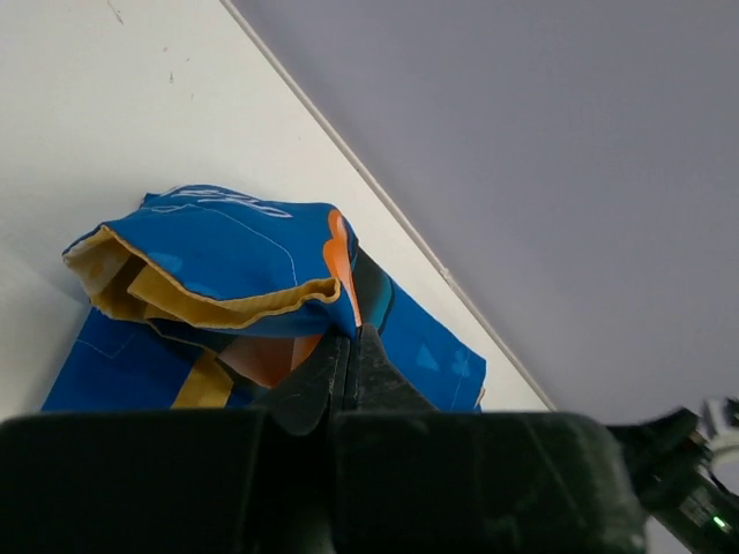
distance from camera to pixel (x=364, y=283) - 0.454 meters.
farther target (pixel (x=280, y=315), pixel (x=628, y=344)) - Pixel (x=628, y=344).
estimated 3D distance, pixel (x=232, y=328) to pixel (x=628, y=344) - 0.744 meters.
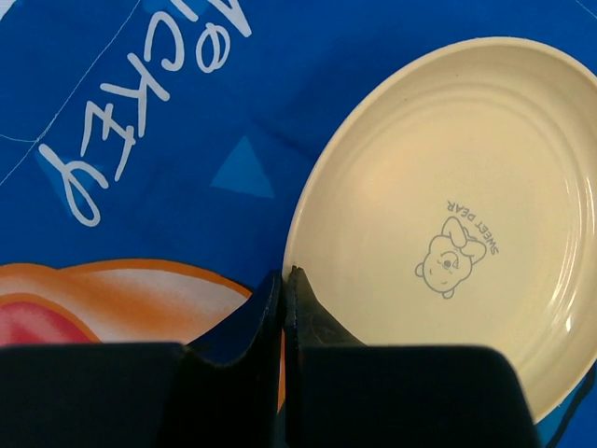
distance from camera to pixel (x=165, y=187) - 0.192 meters.
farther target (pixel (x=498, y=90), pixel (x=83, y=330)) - Pixel (x=83, y=330).
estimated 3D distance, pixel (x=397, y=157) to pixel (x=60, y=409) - 0.155 meters.
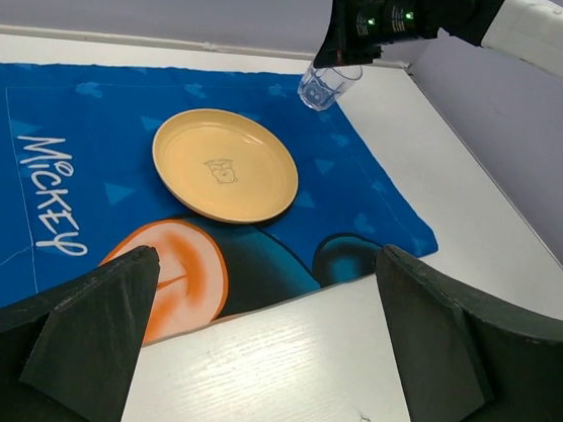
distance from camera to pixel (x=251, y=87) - 0.682 meters.
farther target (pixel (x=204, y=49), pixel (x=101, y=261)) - Pixel (x=204, y=49).
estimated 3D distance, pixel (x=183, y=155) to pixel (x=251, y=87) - 0.221 meters.
